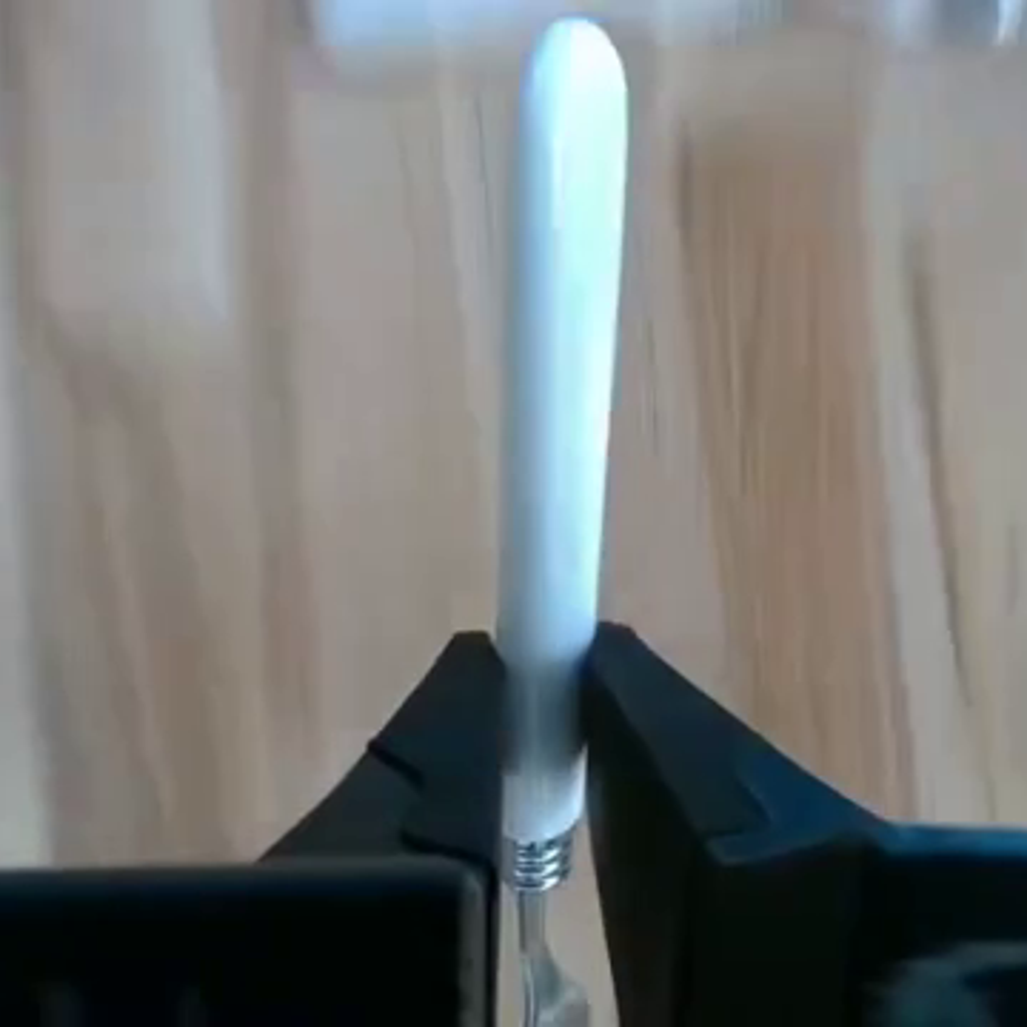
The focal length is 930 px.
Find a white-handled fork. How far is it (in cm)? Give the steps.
Location: (557, 340)
Opposite edges: (502, 519), (602, 524)
Size in pixels = sqrt((602 - 502)**2 + (524 - 519)**2) = 100 px
True size ~ 1.0 cm
Depth = focal length * true size / size in pixels = 930 * 1.0 / 100 = 9.3 cm
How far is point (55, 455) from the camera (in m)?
0.176
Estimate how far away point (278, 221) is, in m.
0.182
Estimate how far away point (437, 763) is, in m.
0.072
